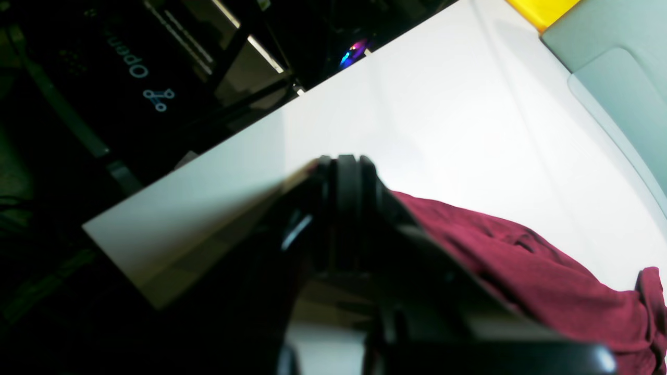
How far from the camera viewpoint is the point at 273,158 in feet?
0.943

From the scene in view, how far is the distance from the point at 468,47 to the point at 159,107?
68.9 centimetres

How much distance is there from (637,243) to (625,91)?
0.309m

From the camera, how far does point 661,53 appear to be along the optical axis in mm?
490

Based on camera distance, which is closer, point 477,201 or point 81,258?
point 477,201

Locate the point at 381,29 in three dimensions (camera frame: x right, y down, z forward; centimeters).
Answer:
(14.2, -54.3, 94.9)

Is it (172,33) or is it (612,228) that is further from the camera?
(172,33)

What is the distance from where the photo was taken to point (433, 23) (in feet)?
1.583

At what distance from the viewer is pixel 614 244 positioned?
0.441m

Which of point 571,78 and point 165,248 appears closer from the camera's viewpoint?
point 165,248

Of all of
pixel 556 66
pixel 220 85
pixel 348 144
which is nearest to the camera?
pixel 348 144

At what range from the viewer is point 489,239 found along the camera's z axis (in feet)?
1.022

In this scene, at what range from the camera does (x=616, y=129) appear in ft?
1.909

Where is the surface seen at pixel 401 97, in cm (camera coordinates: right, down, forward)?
(8.6, -12.7, 38.7)

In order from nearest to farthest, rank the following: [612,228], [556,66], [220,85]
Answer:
[612,228], [556,66], [220,85]

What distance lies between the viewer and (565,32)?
1.851 feet

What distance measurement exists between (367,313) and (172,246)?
177 millimetres

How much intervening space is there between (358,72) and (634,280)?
526mm

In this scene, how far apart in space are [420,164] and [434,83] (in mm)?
151

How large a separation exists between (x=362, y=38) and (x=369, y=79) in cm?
61.4

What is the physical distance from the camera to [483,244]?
0.989 ft

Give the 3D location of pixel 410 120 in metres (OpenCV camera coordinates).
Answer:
(0.095, -0.094, 0.377)

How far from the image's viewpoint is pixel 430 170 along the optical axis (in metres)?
0.357
